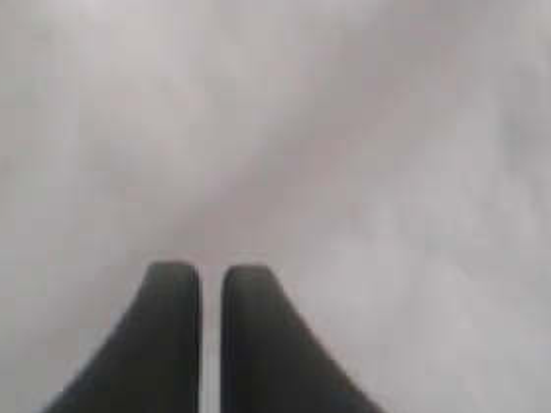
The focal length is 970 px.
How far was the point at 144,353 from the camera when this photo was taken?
9.1 cm

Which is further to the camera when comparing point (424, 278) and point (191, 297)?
point (424, 278)

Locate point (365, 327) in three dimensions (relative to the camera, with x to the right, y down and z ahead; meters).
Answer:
(0.022, 0.030, 0.248)

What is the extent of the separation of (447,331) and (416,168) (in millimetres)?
44

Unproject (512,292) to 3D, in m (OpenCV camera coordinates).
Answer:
(0.064, 0.023, 0.269)

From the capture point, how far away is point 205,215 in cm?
22.8

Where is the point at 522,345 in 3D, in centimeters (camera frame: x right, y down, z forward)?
(6.6, 3.7, 26.7)

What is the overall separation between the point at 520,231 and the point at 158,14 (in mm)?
118

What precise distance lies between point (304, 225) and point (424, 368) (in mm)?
48

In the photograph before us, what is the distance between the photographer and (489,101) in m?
0.280

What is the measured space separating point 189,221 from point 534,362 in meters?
0.106

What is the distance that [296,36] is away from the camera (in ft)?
0.842

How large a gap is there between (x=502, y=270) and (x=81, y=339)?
0.394 feet

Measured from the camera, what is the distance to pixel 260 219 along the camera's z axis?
0.783 ft

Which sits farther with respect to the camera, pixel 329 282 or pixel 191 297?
pixel 329 282

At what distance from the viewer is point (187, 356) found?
0.297 ft

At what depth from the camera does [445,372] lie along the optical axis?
0.255 m

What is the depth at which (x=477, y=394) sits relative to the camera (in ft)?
0.847

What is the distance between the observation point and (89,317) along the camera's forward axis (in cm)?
21.1

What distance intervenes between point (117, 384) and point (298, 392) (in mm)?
16
